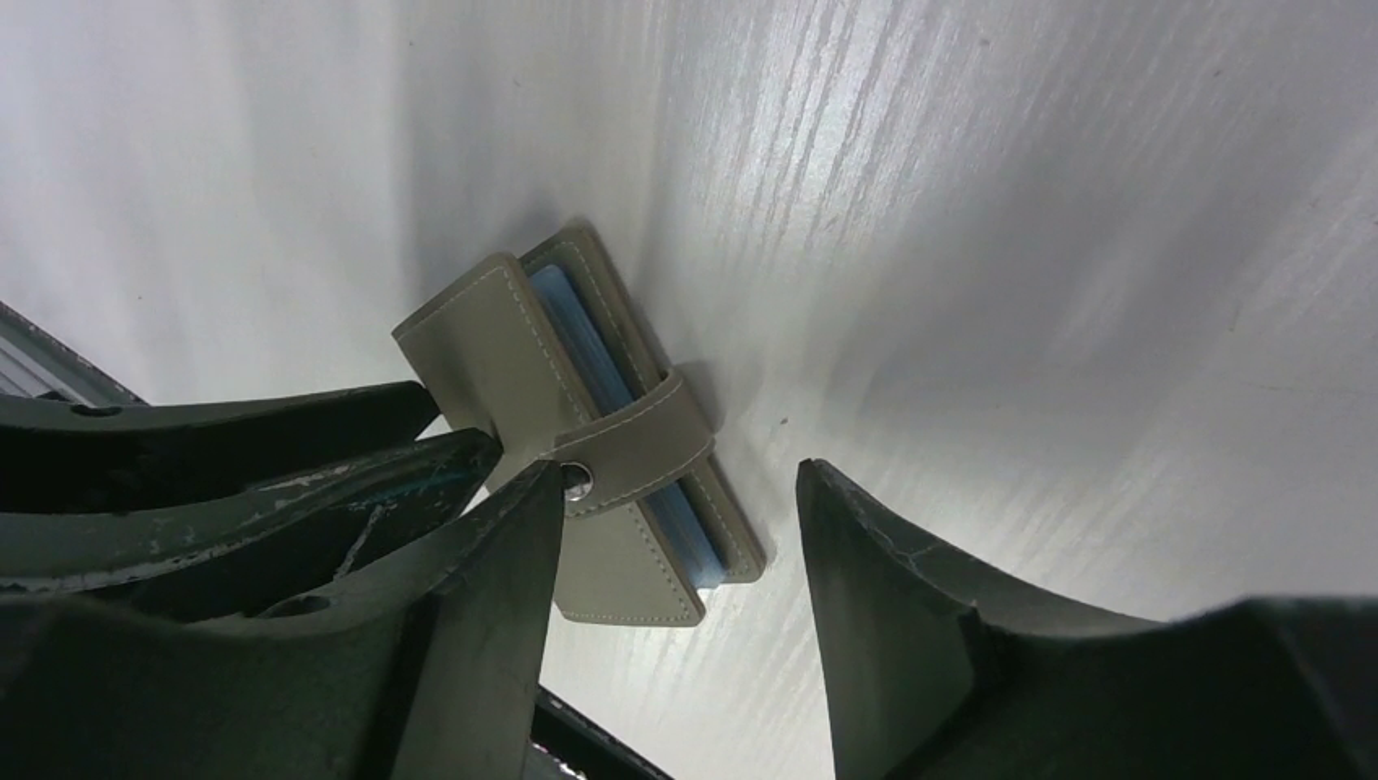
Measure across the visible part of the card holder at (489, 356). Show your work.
Physical span ≈ 10.5 cm
Edges: (481, 264), (699, 620)
Span in pixels = √((699 - 481)² + (620 - 264)²) = 417 px
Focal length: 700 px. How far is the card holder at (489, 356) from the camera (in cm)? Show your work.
Depth = focal length · physical span / span in pixels = 700 · 10.5 / 417 = 17.6 cm
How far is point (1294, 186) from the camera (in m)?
0.102
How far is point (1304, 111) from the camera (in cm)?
9.8
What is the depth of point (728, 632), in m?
0.210
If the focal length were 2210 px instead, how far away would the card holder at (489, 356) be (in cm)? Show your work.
Depth = focal length · physical span / span in pixels = 2210 · 10.5 / 417 = 55.6 cm
